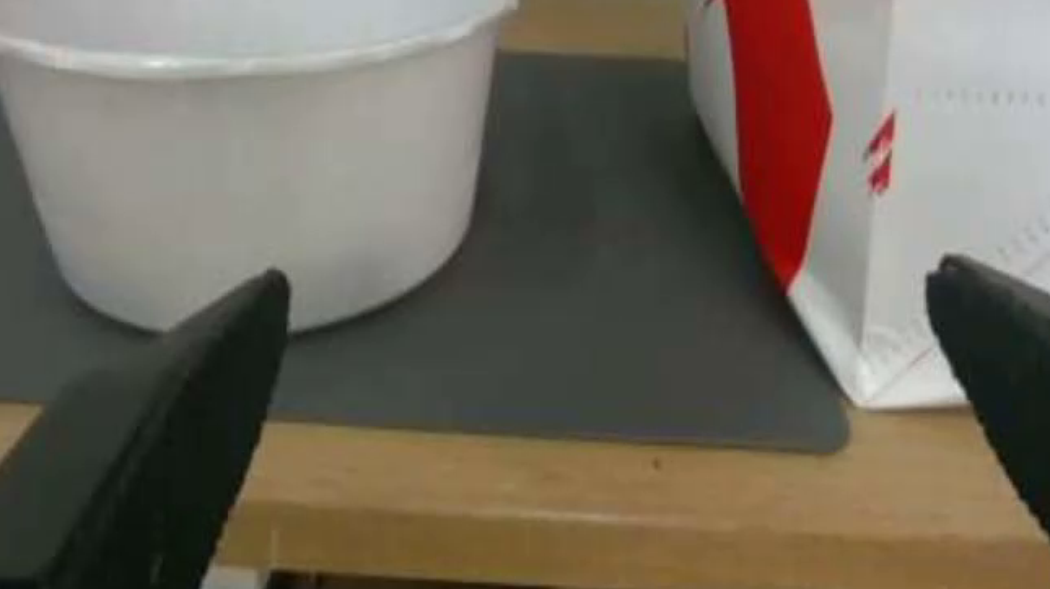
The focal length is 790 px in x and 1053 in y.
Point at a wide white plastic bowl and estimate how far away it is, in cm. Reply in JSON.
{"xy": [245, 96], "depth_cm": 26.2}
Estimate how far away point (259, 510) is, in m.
0.248
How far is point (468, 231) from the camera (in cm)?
38.9
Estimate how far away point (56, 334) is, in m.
0.306
